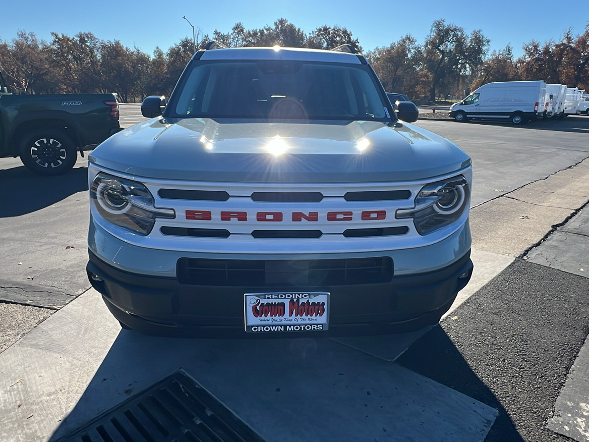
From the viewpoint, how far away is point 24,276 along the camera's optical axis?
339cm

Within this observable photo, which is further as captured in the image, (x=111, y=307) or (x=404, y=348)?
(x=404, y=348)

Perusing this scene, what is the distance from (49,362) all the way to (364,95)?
2852mm

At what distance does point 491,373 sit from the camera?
2282 mm

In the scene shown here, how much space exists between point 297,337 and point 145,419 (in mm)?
848

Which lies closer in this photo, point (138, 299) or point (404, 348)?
point (138, 299)

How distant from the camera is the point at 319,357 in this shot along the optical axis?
7.87 ft

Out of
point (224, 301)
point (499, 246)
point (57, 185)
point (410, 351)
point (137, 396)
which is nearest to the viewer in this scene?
point (224, 301)

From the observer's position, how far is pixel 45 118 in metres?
6.89

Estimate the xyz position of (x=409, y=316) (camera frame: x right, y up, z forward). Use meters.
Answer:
(0.55, -0.45, 1.89)

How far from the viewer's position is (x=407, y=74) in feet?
193

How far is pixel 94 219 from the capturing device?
75.8 inches

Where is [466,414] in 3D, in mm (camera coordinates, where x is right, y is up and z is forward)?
(859, -964, 1981)

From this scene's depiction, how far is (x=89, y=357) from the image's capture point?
7.77 ft

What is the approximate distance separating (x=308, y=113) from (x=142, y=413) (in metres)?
2.16

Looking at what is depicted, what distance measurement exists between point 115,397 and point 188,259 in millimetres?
934

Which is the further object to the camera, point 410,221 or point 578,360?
point 578,360

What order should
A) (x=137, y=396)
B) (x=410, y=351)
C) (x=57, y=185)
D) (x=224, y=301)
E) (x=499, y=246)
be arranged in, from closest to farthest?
1. (x=224, y=301)
2. (x=137, y=396)
3. (x=410, y=351)
4. (x=499, y=246)
5. (x=57, y=185)

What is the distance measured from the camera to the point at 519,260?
12.6 ft

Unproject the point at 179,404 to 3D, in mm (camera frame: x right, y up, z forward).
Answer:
(-586, -932, 2025)

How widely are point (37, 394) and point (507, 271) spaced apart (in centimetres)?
362

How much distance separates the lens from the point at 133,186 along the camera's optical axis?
178cm

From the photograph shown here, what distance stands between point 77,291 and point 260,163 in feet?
7.45
